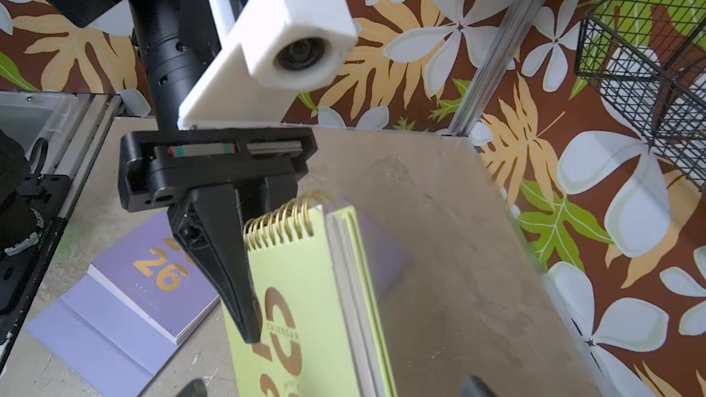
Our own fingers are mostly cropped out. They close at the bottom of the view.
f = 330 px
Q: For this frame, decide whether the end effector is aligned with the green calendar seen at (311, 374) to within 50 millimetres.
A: Yes.
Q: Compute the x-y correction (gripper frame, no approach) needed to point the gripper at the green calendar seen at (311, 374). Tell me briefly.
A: Move 9 millimetres to the left and 25 millimetres down.
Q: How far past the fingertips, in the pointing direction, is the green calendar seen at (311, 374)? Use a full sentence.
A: The gripper's remaining advance to be level with the green calendar seen at (311, 374) is 26 millimetres.
